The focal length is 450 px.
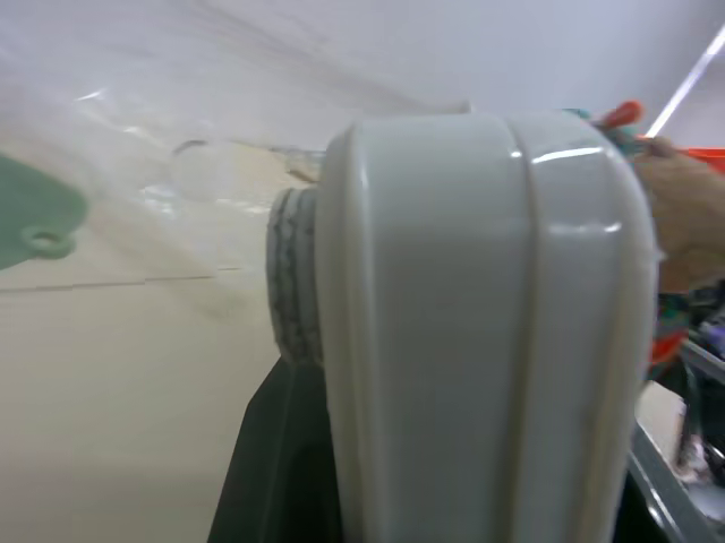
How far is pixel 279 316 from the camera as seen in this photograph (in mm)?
60

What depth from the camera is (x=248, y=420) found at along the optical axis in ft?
0.215

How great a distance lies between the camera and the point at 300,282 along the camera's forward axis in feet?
0.195

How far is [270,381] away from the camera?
0.070 meters

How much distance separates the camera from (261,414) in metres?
0.065

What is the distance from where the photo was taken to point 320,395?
0.064 m

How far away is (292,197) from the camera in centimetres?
6.3

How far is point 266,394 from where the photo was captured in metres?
0.068
